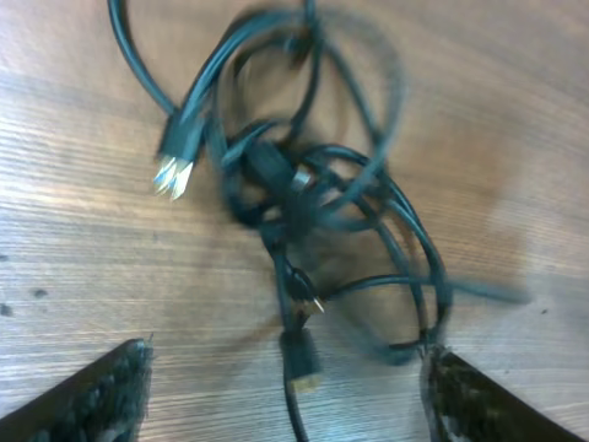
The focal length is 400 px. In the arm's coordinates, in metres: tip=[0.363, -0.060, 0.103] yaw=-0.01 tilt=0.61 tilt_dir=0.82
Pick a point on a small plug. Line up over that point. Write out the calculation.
Small plug: at (297, 348)
Where the gripper would land: (189, 283)
Error right in the picture ≈ 0.063 m
Error up in the picture ≈ -0.042 m
Picture right, in the arm's axes = (cos(yaw), sin(yaw)) = (cos(-0.01), sin(-0.01)) = (1.000, -0.010)
Picture up, in the arm's axes = (-sin(yaw), cos(yaw)) = (0.010, 1.000)
Move = error right · picture right + error up · picture up = 0.063 · (1.000, -0.010) + (-0.042) · (0.010, 1.000) = (0.063, -0.043) m
Goal = tip + move = (0.363, -0.060) + (0.063, -0.043) = (0.426, -0.103) m
Distance to move = √(0.063² + (-0.043)²) = 0.076 m
Lined up before moving (within 0.02 m)? 0.076 ≥ 0.02, so no
